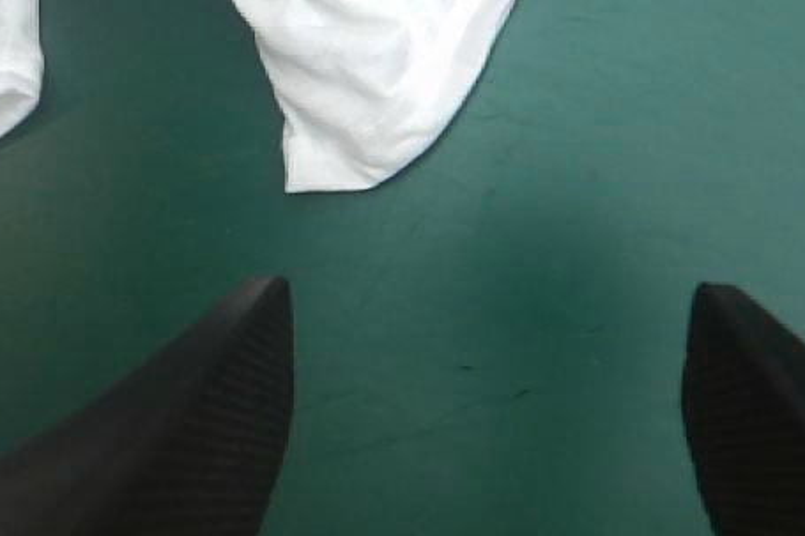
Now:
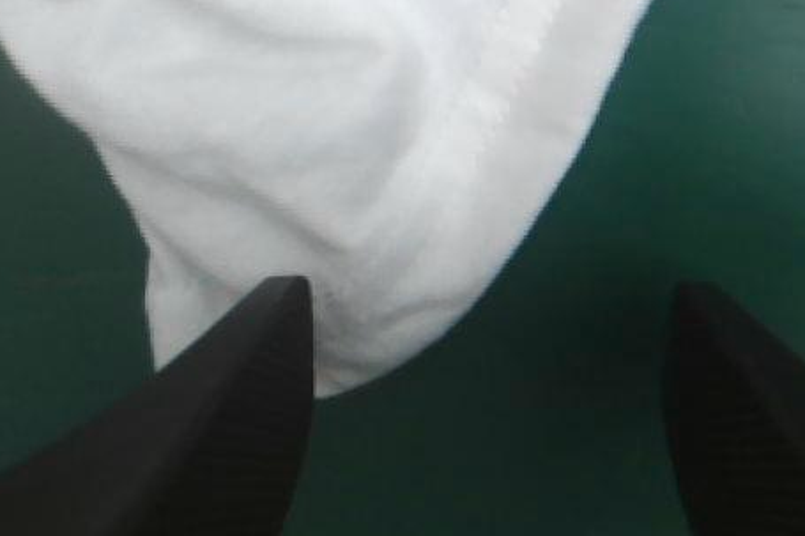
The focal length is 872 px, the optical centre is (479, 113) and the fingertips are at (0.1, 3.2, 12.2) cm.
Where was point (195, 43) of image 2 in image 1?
[321, 19]
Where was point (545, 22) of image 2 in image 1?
[463, 21]
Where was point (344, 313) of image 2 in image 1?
[380, 131]
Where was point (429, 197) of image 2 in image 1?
[416, 85]
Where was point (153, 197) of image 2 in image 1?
[294, 89]
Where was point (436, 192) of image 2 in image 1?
[419, 84]
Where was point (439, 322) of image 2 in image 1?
[420, 143]
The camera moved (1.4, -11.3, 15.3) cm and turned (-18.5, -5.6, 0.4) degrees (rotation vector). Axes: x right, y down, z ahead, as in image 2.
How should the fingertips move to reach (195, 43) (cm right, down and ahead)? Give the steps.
Same point in image 1: (321, 19)
Lens distortion: small
Corrected for the turn = (321, 19) rotated by (18.5, 5.6, -0.4) degrees = (396, -283)
Shift in y = -283 − 43 = -326 px
Pixels from centre = -283 − 113 = -396 px
Depth = (focal length × move down − pixels from centre × move ahead) ÷ shift = (872 × (-11.3) − (-396) × 15.3) ÷ (-326) = (-9853.6 − (-6058.8)) ÷ (-326) = -3794.8 ÷ (-326) = 11.6 cm
Right of the camera = (x − centre x) × depth ÷ focal length = (195 − 479) × 11.6 ÷ 872 = -3.8 cm
Down from the camera = (y − centre y) × depth ÷ focal length = (43 − 113) × 11.6 ÷ 872 = -0.9 cm
From the fingertips = (right, down, depth) − fingertips = (-3.8, -0.9, 11.6) − (0.1, 3.2, 12.2) = (-3.9, -4.1, -0.6) cm
Between the fingers? no
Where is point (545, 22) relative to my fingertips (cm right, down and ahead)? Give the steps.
Same point in image 1: (463, 21)
Lens distortion: small
Corrected for the turn = (463, 21) rotated by (18.5, 5.6, -0.4) degrees = (550, -286)
Shift in y = -286 − 22 = -308 px
Pixels from centre = -286 − 113 = -399 px
Depth = (focal length × move down − pixels from centre × move ahead) ÷ shift = (872 × (-11.3) − (-399) × 15.3) ÷ (-308) = (-9853.6 − (-6104.7)) ÷ (-308) = -3748.9 ÷ (-308) = 12.2 cm
Right of the camera = (x − centre x) × depth ÷ focal length = (545 − 479) × 12.2 ÷ 872 = 0.9 cm
Down from the camera = (y − centre y) × depth ÷ focal length = (22 − 113) × 12.2 ÷ 872 = -1.3 cm
From the fingertips = (right, down, depth) − fingertips = (0.9, -1.3, 12.2) − (0.1, 3.2, 12.2) = (0.8, -4.5, 0.0) cm
Between the fingers? no
